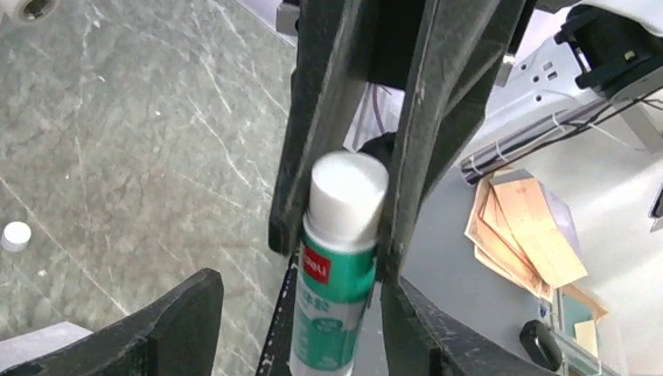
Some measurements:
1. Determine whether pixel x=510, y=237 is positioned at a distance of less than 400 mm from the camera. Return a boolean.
False
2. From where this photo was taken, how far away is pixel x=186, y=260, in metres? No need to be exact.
0.51 m.
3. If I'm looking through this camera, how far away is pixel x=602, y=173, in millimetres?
Maybe 1164 mm.
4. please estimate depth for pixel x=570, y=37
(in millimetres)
It's 498 mm away.
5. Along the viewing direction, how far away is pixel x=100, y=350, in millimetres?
It's about 84 mm away.
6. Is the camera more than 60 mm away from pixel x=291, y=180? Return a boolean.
True
